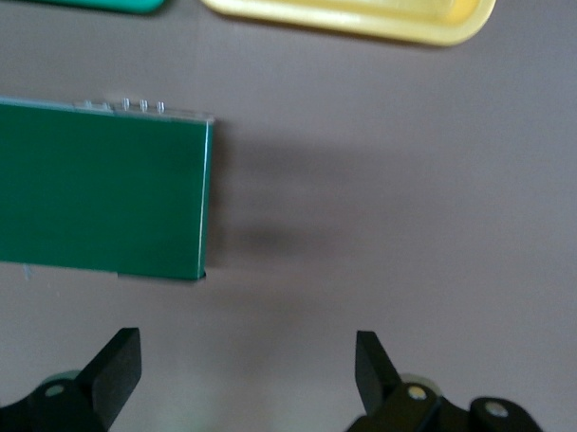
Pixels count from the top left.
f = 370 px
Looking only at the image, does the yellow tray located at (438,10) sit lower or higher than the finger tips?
higher
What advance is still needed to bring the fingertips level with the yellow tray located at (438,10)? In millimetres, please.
198 millimetres
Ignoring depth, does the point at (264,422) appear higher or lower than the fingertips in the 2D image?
lower
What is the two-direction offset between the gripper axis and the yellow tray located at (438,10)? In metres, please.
0.16 metres to the right and 0.22 metres up
